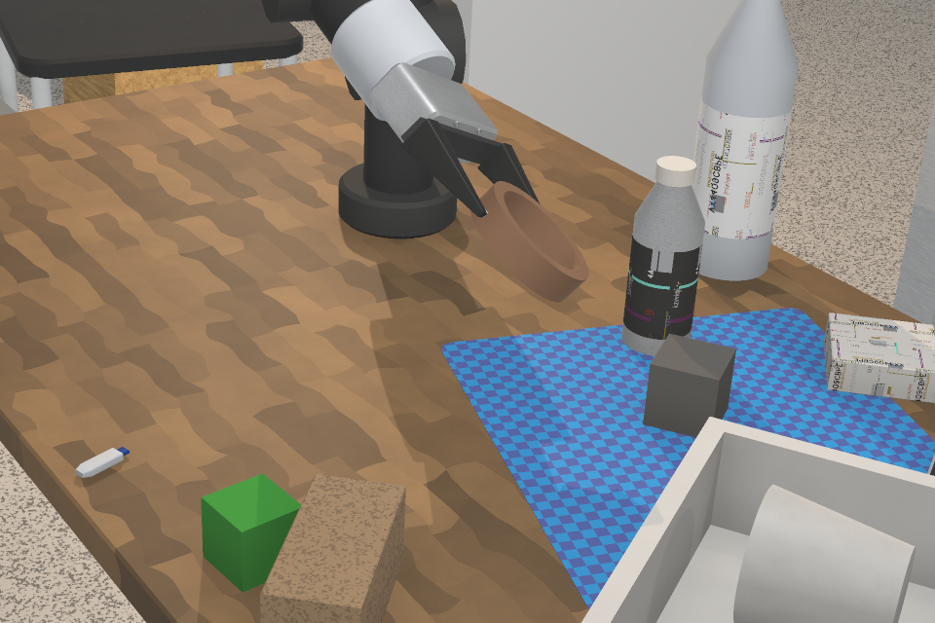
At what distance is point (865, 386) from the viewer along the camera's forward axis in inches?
47.52

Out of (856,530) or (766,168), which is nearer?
(856,530)

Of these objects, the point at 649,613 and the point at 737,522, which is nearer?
the point at 649,613

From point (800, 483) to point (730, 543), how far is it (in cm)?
6.2

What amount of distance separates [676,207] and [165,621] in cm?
49.6

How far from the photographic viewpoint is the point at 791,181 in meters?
3.24

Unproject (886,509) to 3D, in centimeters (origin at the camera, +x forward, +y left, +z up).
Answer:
(98.5, -26.0, -12.3)

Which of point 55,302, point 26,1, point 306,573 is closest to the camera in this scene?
point 306,573

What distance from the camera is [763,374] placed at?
1231 millimetres

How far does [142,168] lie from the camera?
60.11 inches

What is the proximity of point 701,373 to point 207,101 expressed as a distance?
770 millimetres

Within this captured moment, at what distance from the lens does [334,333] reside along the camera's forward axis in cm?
125.6

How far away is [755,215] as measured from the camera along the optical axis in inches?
53.09

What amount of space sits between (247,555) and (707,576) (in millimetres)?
286

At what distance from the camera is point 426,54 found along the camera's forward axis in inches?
46.16

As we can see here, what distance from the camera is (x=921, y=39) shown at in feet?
13.58

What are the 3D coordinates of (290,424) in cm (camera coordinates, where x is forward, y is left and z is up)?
(113.4, 12.6, -8.1)
